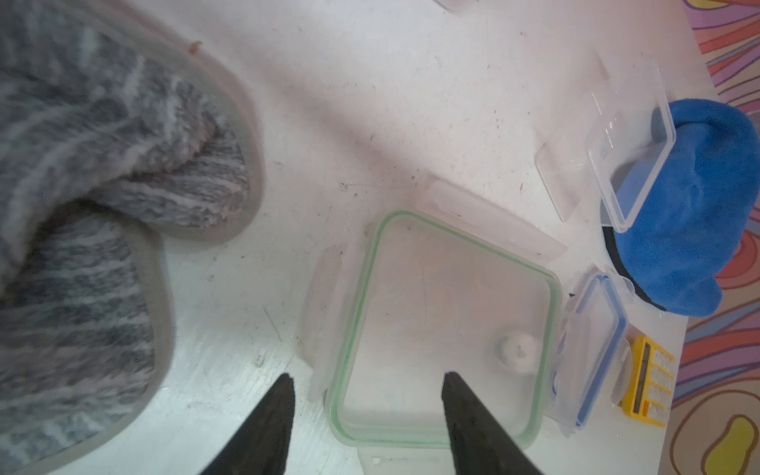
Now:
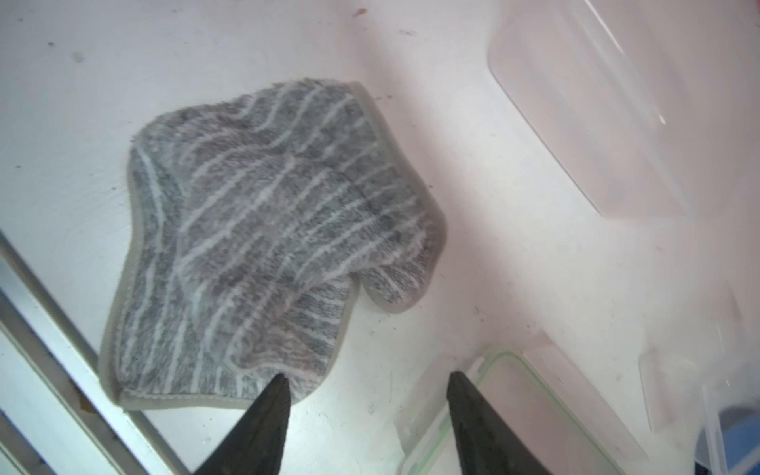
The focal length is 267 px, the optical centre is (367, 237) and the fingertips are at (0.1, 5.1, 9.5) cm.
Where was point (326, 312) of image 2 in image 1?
[101, 286]
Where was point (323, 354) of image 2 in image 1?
[135, 341]
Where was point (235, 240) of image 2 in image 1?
out of view
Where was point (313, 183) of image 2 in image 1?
out of view
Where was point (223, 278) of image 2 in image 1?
out of view
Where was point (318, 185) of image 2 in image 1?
out of view
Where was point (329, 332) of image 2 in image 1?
[129, 309]
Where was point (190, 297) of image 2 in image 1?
out of view
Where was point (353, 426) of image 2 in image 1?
[244, 391]
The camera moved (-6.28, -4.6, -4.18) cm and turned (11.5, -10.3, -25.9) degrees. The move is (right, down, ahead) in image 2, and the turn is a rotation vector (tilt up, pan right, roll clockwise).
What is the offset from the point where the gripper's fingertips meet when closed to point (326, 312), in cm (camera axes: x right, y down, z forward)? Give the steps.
In image 1: (101, 286)
Lens distortion: small
With the camera's turn undone = (101, 286) rotated by (-11.5, 10.3, 25.9) degrees = (173, 232)
Parallax in x = 173 - 326 = -153 px
Pixels from centre = 173 - 367 = -194 px
Depth = (focal length * move right - pixels from centre * move ahead) / parallax = (267 * (-6.28) - (-194) * (-4.18)) / (-153) = (-1676.76 - 810.92) / (-153) = -2487.68 / (-153) = 16.3 cm
Right of the camera ~ -2.5 cm
Down from the camera ~ 4.3 cm
Offset = (right, down, depth) - fingertips = (-2.5, 4.3, 16.3) - (0.1, 5.1, 9.5) = (-2.6, -0.8, 6.8) cm
If I closed now, would that point be between the fingertips? no
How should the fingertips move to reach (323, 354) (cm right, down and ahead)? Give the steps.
In image 1: (135, 341)
Lens distortion: small
With the camera's turn undone = (135, 341) rotated by (-11.5, 10.3, 25.9) degrees = (168, 289)
Parallax in x = 168 - 323 = -155 px
Pixels from centre = 168 - 367 = -199 px
Depth = (focal length * move right - pixels from centre * move ahead) / parallax = (267 * (-6.28) - (-199) * (-4.18)) / (-155) = (-1676.76 - 831.82) / (-155) = -2508.58 / (-155) = 16.2 cm
Right of the camera ~ -2.6 cm
Down from the camera ~ 6.7 cm
Offset = (right, down, depth) - fingertips = (-2.6, 6.7, 16.2) - (0.1, 5.1, 9.5) = (-2.7, 1.6, 6.7) cm
If I closed now, would that point be between the fingertips? no
